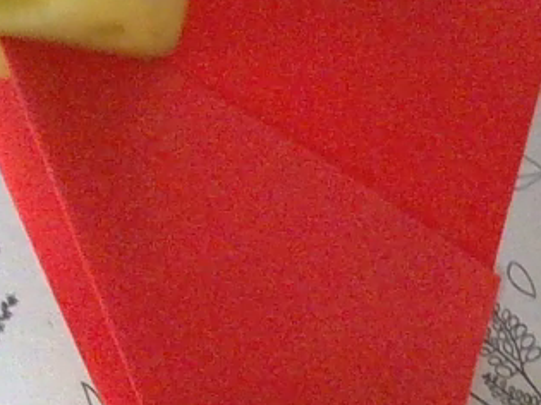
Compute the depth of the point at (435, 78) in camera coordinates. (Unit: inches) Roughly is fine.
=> The point at (435, 78) sits about 5 inches away.
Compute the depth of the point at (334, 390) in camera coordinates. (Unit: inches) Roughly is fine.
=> It's about 4 inches away.
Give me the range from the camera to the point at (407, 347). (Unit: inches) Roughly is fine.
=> Somewhere near 4 inches.
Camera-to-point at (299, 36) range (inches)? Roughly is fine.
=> Its depth is about 5 inches.
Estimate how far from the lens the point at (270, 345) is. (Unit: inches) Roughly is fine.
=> About 4 inches from the camera.
